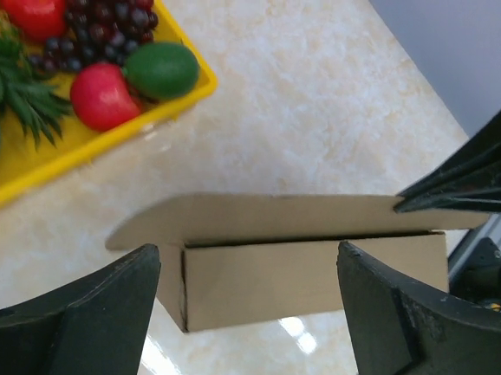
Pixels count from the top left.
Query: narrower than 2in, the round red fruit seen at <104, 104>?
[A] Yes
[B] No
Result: B
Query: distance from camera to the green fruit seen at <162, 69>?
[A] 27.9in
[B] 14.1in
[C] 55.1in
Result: B
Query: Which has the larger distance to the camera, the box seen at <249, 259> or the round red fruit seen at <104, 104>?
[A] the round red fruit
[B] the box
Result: A
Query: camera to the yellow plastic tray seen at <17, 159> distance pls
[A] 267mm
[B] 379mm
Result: B
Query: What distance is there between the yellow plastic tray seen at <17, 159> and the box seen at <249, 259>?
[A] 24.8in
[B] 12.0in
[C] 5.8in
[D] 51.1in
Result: B
